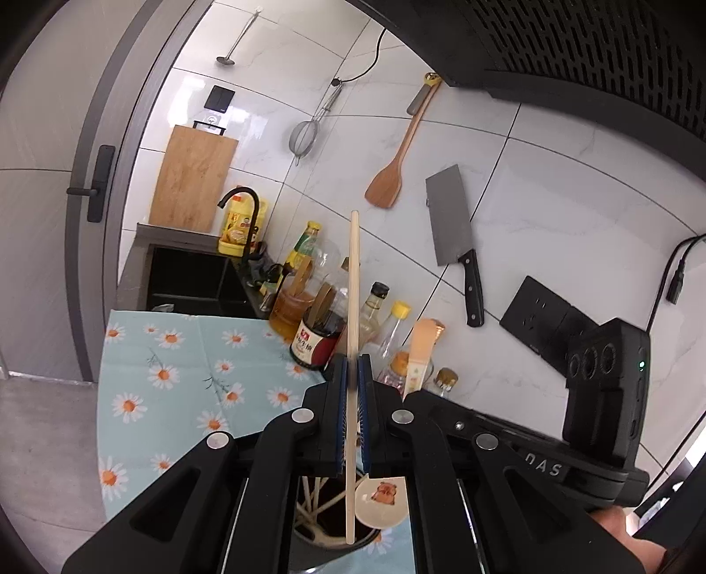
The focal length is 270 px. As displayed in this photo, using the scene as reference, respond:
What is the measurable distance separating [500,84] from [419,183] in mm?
275

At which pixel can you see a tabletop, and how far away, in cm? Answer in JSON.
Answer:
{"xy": [177, 380], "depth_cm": 39.0}

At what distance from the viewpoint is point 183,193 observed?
771mm

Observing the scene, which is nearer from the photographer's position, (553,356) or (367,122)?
(553,356)

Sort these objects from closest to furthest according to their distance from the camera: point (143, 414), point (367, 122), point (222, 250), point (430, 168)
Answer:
point (143, 414), point (430, 168), point (367, 122), point (222, 250)

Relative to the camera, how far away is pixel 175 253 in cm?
80.3

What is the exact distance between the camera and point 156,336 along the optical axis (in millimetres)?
446

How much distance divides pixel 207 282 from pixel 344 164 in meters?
0.659

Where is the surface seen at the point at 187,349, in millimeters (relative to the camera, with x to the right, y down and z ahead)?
(-335, 109, 465)

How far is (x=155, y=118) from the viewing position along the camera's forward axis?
0.578m

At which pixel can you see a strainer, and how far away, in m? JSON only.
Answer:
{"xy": [305, 139], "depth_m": 0.815}

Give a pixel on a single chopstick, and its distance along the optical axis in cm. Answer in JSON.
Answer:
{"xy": [353, 274], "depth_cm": 14.5}

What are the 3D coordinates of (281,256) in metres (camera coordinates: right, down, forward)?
(-0.260, -0.136, 0.935)

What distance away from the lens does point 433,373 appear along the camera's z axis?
18.22 inches

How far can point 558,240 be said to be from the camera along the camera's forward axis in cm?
31.8

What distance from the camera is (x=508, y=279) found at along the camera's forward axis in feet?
1.248

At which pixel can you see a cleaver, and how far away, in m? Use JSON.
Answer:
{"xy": [455, 230], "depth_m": 0.443}

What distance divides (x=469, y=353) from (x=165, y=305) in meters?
0.889

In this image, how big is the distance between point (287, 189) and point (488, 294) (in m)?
0.835

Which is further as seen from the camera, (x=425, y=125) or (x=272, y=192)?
(x=272, y=192)

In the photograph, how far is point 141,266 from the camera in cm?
61.2

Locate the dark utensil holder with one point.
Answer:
(318, 543)

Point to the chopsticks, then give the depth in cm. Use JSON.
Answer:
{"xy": [315, 498], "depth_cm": 21.2}
